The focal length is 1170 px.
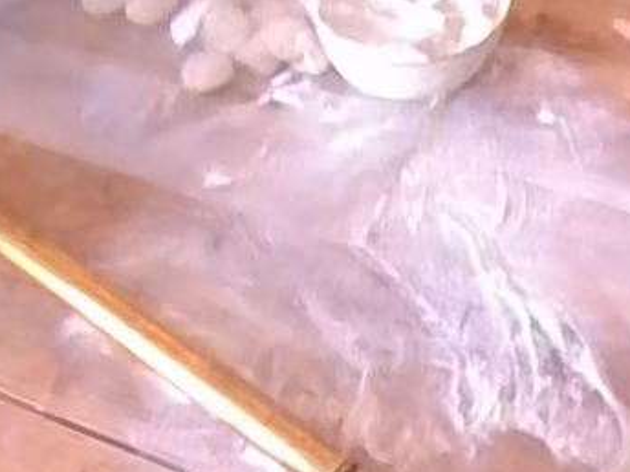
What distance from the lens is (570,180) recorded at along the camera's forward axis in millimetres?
678

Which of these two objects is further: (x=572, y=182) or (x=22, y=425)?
(x=572, y=182)

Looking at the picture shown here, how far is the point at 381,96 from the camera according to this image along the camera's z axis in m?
0.717

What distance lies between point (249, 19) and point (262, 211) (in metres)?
0.143

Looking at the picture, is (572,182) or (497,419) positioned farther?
(572,182)

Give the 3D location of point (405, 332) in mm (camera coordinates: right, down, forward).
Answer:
(48, 51, 628)

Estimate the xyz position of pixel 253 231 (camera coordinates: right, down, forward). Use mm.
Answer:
(-35, -3, 668)

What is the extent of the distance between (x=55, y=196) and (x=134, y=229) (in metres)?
0.060

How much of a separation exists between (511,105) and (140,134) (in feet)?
0.744

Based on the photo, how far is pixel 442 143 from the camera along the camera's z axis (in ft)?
2.291

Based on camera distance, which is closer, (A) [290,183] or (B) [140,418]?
(B) [140,418]

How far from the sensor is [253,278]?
653 mm

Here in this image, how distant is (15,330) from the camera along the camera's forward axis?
2.105ft

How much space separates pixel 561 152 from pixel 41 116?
0.320 meters

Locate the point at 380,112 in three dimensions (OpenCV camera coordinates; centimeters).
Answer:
(4.0, -7.5, 71.4)

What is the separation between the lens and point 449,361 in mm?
618

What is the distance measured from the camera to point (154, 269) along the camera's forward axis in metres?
0.652

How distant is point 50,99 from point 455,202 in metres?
0.263

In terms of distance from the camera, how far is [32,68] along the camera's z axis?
750 mm

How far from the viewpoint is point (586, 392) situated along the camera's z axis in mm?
606

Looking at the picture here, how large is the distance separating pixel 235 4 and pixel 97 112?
113mm
